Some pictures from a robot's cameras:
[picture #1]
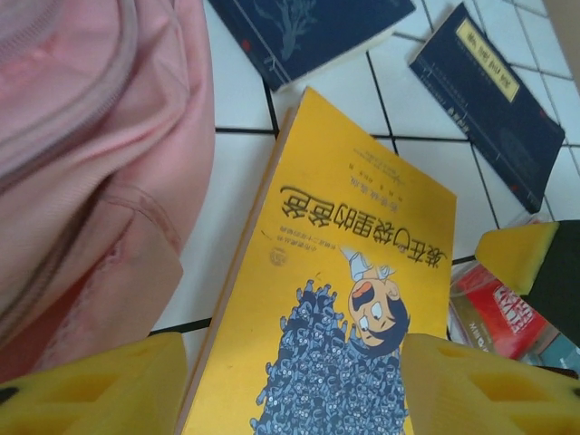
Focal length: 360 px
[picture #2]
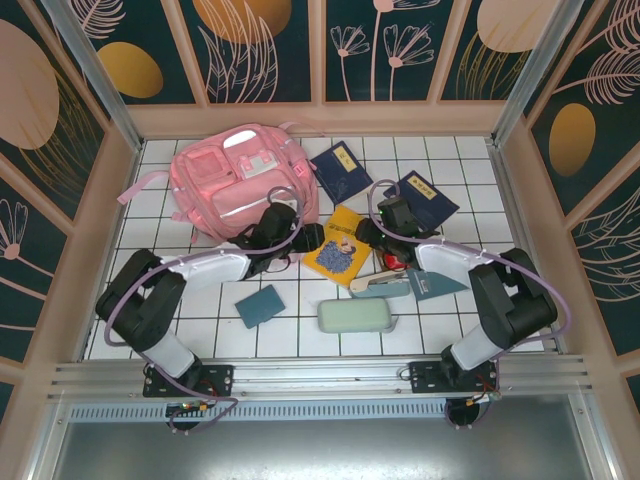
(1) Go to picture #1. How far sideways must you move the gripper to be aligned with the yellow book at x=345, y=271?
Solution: Right: 1.2 inches
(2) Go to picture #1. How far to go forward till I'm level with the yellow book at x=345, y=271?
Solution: 3.8 inches
